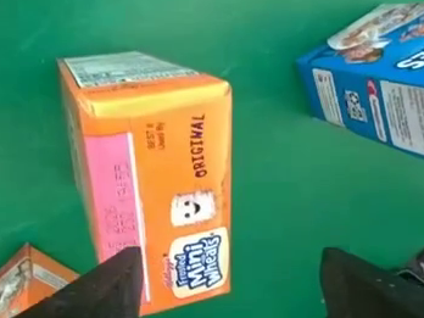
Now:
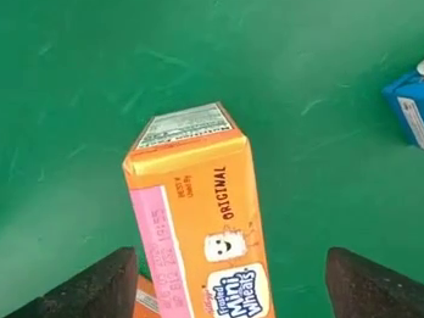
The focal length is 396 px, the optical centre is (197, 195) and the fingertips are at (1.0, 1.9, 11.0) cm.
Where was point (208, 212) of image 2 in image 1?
[180, 168]
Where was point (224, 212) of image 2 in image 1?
[197, 169]
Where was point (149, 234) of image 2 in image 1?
[106, 193]
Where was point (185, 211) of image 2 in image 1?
[154, 166]
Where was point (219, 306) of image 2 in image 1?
[179, 276]
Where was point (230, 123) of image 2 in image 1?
[189, 69]
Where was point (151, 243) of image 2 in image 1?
[108, 204]
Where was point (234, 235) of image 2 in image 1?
[204, 196]
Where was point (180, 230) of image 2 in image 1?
[146, 189]
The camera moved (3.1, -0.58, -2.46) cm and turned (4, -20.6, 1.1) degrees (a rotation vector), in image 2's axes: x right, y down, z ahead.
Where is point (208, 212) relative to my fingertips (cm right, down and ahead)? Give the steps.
In image 1: (180, 168)
Lens distortion: small
With the camera's turn undone = (180, 168) rotated by (-4, 20.6, -1.1) degrees = (326, 194)
Parallax in x = 326 - 208 = 118 px
Pixels from centre = 326 - 197 = 129 px
Depth = (focal length · move right - pixels from centre · move ahead) / parallax = (396 · 3.1 - 129 · (-2.46)) / 118 = (1227.6 - (-317.34)) / 118 = 1544.94 / 118 = 13.1 cm
Right of the camera = (x - centre x) · depth / focal length = (208 - 197) · 13.1 / 396 = 0.4 cm
Down from the camera = (y - centre y) · depth / focal length = (212 - 195) · 13.1 / 396 = 0.6 cm
From the fingertips = (right, down, depth) - fingertips = (0.4, 0.6, 13.1) - (1.0, 1.9, 11.0) = (-0.6, -1.3, 2.1) cm
Between the fingers? no
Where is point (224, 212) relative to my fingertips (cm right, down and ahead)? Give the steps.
In image 1: (197, 169)
Lens distortion: small
With the camera's turn undone = (197, 169) rotated by (-4, 20.6, -1.1) degrees = (345, 195)
Parallax in x = 345 - 224 = 121 px
Pixels from centre = 345 - 197 = 148 px
Depth = (focal length · move right - pixels from centre · move ahead) / parallax = (396 · 3.1 - 148 · (-2.46)) / 121 = (1227.6 - (-364.08)) / 121 = 1591.68 / 121 = 13.2 cm
Right of the camera = (x - centre x) · depth / focal length = (224 - 197) · 13.2 / 396 = 0.9 cm
Down from the camera = (y - centre y) · depth / focal length = (212 - 195) · 13.2 / 396 = 0.6 cm
From the fingertips = (right, down, depth) - fingertips = (0.9, 0.6, 13.2) - (1.0, 1.9, 11.0) = (-0.1, -1.3, 2.2) cm
Between the fingers? no
